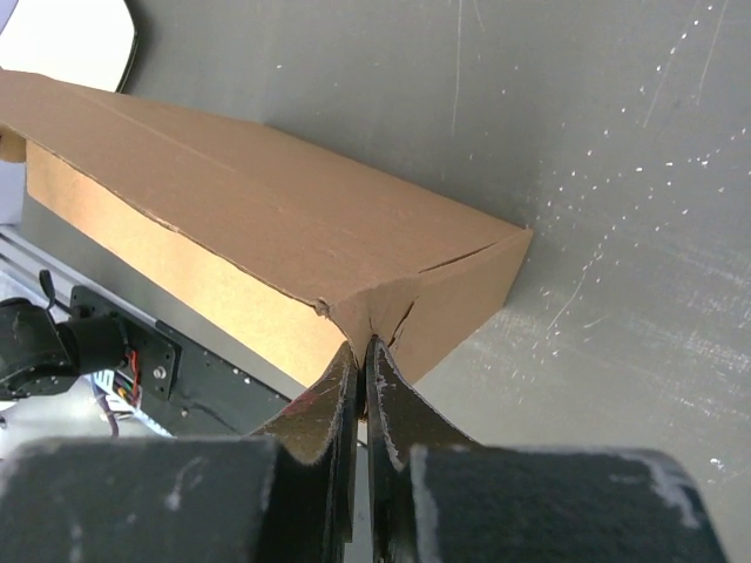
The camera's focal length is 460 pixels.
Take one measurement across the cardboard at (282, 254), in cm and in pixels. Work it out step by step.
Real size ≈ 26.5 cm
Edge pixels: (25, 152), (474, 330)
Apparent size = √((474 - 25)² + (330 - 152)²) = 483 px
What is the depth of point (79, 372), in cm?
47.5
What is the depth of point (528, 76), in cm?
30.5
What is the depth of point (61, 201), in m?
0.248
